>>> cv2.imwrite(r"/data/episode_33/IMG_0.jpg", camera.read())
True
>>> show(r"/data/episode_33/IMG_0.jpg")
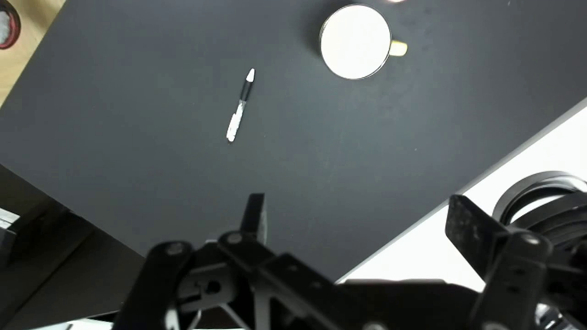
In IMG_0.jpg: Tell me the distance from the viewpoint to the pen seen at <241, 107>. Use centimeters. around 56.7 centimetres
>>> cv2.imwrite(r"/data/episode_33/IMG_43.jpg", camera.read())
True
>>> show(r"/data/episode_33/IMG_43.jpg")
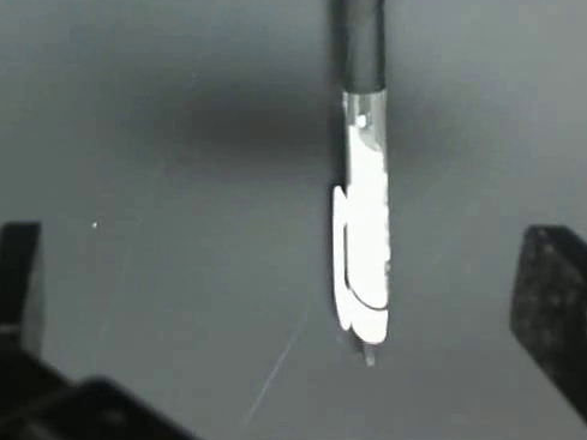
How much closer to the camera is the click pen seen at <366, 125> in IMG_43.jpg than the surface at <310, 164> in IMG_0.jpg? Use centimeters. 37.6 centimetres
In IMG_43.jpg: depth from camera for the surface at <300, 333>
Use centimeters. around 27.4 centimetres
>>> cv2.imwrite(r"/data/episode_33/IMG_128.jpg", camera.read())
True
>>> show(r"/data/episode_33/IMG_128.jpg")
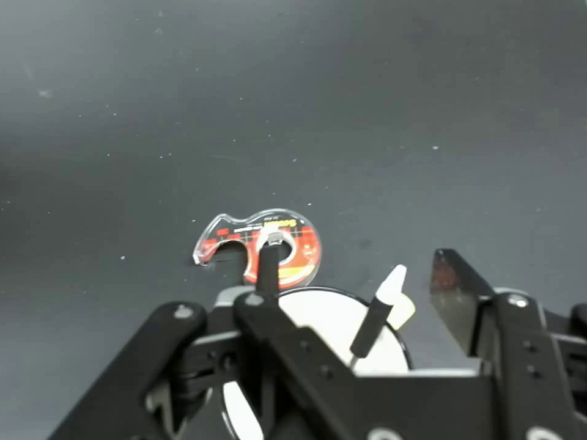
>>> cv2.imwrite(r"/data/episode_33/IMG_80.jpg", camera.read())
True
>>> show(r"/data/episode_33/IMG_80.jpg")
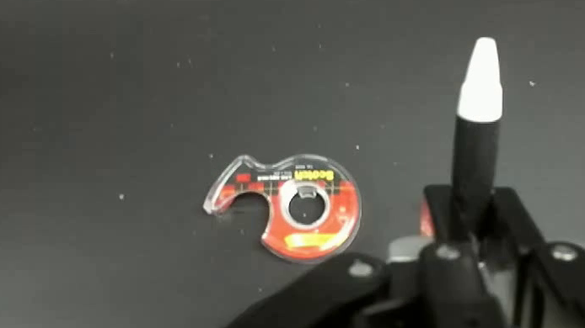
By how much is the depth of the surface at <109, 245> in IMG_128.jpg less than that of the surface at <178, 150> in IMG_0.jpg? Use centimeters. 26.7 centimetres
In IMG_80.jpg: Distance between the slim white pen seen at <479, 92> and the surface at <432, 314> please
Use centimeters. around 6.6 centimetres
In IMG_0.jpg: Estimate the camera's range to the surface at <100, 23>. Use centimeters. around 51.4 centimetres
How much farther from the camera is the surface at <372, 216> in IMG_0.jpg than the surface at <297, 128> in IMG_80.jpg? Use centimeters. 26.7 centimetres
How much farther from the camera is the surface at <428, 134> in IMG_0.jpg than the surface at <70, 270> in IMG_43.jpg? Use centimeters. 33.5 centimetres
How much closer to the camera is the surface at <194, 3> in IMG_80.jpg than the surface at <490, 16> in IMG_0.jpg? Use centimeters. 7.0 centimetres
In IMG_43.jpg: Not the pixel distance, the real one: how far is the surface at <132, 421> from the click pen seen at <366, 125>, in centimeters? around 15.9 centimetres
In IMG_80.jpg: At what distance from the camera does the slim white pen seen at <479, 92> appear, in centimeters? around 14.5 centimetres
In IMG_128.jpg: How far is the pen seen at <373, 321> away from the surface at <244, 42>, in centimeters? around 34.4 centimetres
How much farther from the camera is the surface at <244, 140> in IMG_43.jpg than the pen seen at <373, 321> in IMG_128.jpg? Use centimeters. 3.7 centimetres
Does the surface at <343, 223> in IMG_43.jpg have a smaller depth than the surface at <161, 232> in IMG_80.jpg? yes
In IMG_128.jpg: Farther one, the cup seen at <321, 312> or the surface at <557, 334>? the cup seen at <321, 312>
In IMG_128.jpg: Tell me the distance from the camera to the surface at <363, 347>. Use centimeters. around 21.0 centimetres
